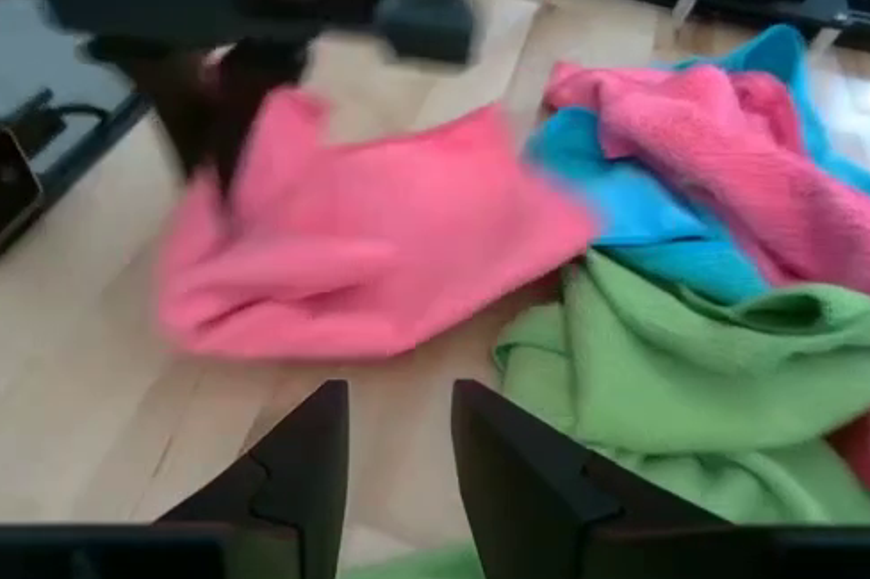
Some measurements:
To be level with the blue towel at pixel x=665, y=236, the gripper must still advance 164 mm.
Along the gripper's pointing direction, the pink towel at pixel x=384, y=234 lies ahead of the fingertips by 137 mm.
To line up with the blue towel at pixel x=665, y=236, the gripper must shift right.
Counting only the direction the gripper points, the green towel at pixel x=701, y=387 is ahead of the jaw tips by 81 mm.
For the fingers to line up with the green towel at pixel x=701, y=387, the hand should shift 111 mm to the right.
